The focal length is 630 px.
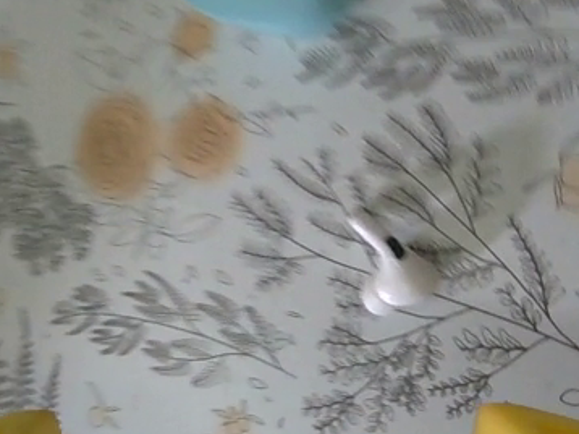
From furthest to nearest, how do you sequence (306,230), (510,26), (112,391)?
(112,391) > (306,230) > (510,26)

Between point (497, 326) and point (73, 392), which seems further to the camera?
point (73, 392)

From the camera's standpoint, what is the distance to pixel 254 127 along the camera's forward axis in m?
0.212

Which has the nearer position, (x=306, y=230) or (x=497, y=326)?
(x=497, y=326)

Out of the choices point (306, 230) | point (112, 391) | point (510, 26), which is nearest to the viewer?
point (510, 26)

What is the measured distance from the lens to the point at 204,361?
0.724ft

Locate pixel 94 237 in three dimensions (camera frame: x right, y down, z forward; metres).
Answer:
(-0.077, 0.008, 0.245)

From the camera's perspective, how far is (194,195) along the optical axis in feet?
0.732

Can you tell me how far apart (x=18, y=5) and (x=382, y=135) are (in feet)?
0.588

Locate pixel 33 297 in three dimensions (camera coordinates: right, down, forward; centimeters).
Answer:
(-10.8, 3.4, 26.2)

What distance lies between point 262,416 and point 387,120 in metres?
0.104

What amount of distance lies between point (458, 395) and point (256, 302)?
2.74 inches

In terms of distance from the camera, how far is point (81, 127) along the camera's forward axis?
0.249 m

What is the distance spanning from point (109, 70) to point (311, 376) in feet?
0.456

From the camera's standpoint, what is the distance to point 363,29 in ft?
0.637

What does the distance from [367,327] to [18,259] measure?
15.9 cm

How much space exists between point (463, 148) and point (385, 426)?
0.085 metres

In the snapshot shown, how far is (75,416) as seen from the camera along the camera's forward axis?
0.819 ft

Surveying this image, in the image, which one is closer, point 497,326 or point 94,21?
point 497,326

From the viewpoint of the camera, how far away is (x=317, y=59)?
0.201m

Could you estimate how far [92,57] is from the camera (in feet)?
0.810

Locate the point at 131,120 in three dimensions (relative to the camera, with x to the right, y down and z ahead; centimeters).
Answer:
(-6.0, -3.7, 23.8)

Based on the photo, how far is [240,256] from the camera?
0.214 metres
